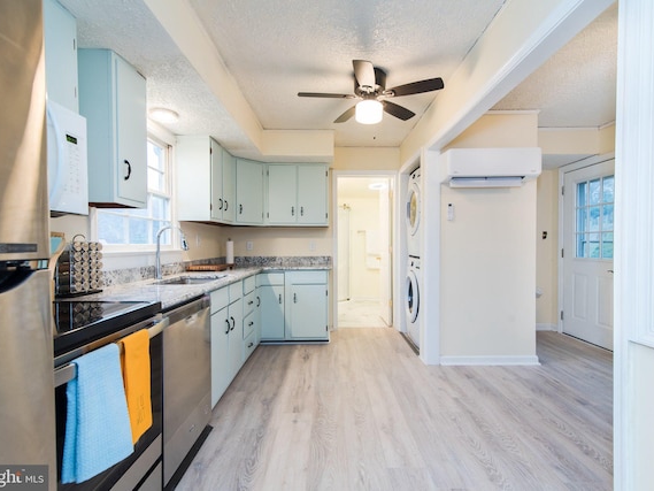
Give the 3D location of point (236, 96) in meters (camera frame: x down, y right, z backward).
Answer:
(-1.21, -0.73, -2.54)

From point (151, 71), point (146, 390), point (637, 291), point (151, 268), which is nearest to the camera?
point (637, 291)

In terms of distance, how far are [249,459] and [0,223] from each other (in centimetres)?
160

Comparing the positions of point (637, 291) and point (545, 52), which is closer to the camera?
point (637, 291)

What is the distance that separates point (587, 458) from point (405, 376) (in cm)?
128

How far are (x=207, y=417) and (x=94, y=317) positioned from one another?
1.14 m

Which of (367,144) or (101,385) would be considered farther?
(367,144)

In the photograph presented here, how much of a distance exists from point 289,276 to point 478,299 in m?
2.00

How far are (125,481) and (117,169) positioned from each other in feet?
4.49

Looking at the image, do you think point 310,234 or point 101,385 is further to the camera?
point 310,234

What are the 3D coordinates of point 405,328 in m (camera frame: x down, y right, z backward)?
(1.08, 1.03, -4.00)

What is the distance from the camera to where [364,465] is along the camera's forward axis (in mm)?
1615

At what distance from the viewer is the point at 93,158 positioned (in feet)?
5.21

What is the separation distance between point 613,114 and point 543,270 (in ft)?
6.25

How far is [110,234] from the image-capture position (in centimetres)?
208

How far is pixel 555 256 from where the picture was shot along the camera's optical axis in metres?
3.93

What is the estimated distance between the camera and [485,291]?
9.53ft

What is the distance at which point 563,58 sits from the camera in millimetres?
2130

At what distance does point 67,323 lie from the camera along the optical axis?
102cm

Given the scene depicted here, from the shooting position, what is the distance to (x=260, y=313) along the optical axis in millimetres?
3517

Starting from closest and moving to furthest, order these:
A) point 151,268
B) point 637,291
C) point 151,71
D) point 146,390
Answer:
point 637,291, point 146,390, point 151,71, point 151,268

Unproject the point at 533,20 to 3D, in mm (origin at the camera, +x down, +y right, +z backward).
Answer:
(-1045, 962, -1408)

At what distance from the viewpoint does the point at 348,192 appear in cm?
623
